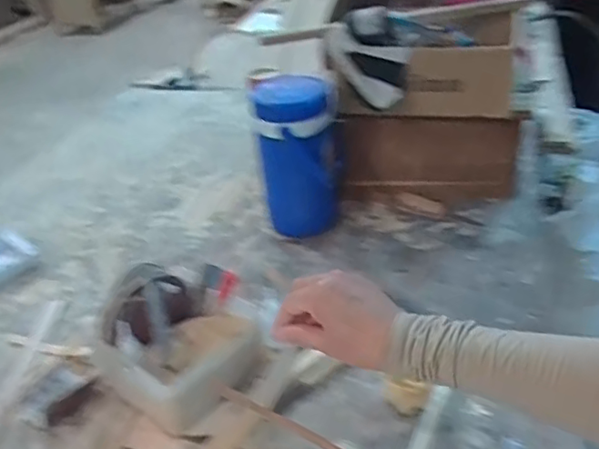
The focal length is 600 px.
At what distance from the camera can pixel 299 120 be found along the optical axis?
84.3 cm

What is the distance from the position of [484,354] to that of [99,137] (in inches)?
43.92

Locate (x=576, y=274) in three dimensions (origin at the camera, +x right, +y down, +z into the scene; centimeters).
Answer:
(70.4, 12.6, 151.5)

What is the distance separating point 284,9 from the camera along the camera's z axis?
268.0 cm

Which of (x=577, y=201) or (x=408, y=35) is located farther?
(x=577, y=201)

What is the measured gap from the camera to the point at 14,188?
3.925ft

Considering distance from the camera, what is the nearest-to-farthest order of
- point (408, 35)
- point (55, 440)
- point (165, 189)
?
point (55, 440), point (408, 35), point (165, 189)

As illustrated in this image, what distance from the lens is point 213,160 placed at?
48.04 inches

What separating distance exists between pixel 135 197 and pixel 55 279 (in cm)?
24.0

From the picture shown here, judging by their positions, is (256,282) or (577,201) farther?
(577,201)

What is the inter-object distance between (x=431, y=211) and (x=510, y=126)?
18.3cm

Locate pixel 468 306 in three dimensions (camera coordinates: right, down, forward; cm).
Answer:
(22.7, 11.1, 80.3)

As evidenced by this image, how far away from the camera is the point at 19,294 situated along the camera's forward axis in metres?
0.904

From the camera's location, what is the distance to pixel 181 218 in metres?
1.045

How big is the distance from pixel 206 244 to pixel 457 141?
43.5 cm

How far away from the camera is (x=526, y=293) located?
813 millimetres

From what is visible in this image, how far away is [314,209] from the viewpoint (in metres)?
0.931

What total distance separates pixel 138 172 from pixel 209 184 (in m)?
0.172

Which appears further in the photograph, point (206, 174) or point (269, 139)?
point (206, 174)

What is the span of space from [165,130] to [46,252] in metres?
0.455

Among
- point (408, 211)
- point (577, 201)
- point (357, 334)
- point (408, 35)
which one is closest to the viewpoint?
point (357, 334)

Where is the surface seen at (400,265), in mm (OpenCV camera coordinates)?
(148, 61, 875)

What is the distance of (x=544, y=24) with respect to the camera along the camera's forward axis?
207.2 cm
